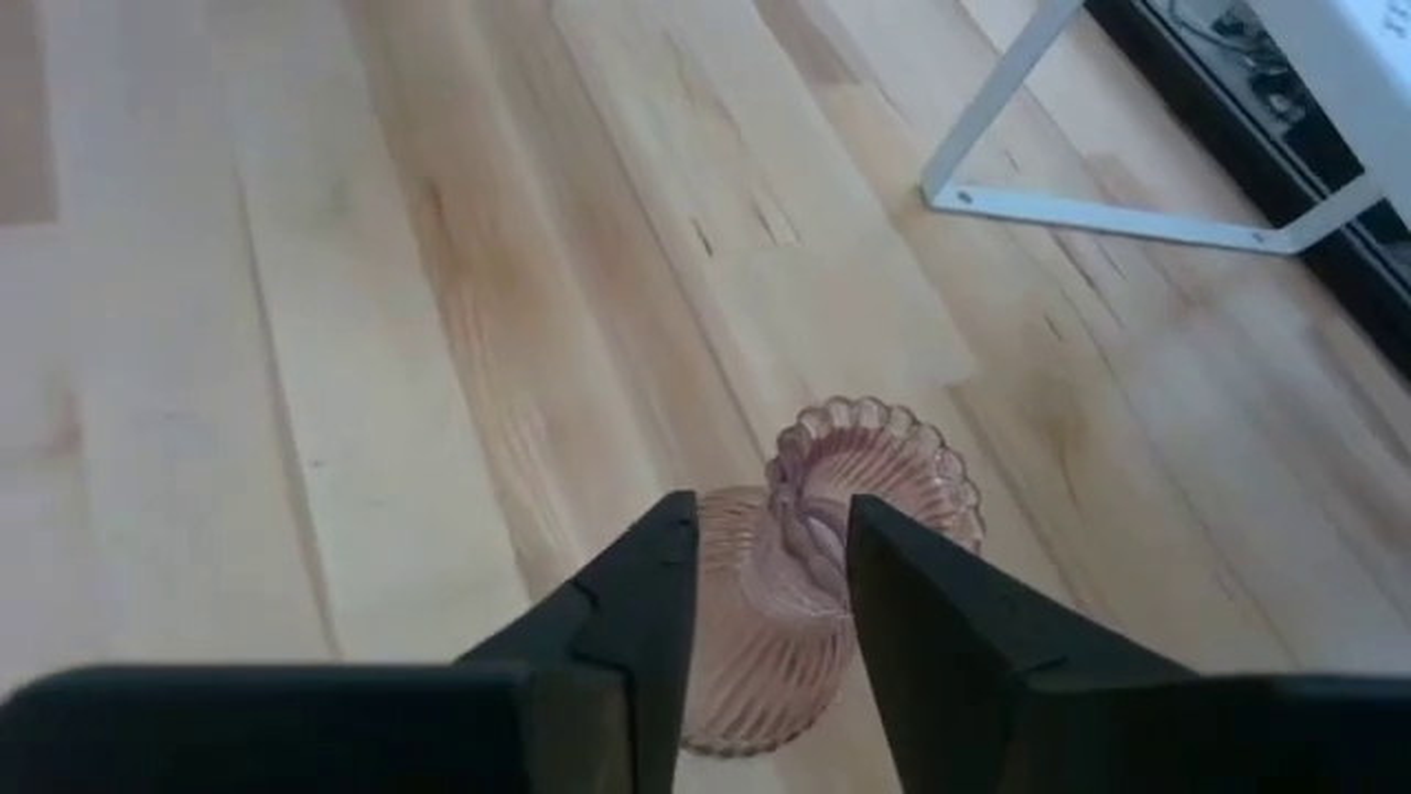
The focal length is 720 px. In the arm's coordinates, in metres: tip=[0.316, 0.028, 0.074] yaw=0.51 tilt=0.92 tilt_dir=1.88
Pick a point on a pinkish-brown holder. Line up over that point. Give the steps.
Pinkish-brown holder: at (777, 640)
Spot straight below the gripper: (659, 646)
Gap right in the picture: about 0.017 m
Gap up in the picture: about -0.006 m
Picture right, in the arm's axes = (cos(yaw), sin(yaw)) = (cos(0.51), sin(0.51)) = (0.873, 0.488)
Picture up, in the arm's axes = (-sin(yaw), cos(yaw)) = (-0.488, 0.873)
Move = gap right * picture right + gap up * picture up = 0.017 * (0.873, 0.488) + (-0.006) * (-0.488, 0.873) = (0.018, 0.003) m
Target = tip + move = (0.316, 0.028) + (0.018, 0.003) = (0.334, 0.031) m
Distance to move = sqrt(0.018^2 + 0.003^2) = 0.018 m
Lined up before the move (within 0.02 m)? 0.018 < 0.02, so yes
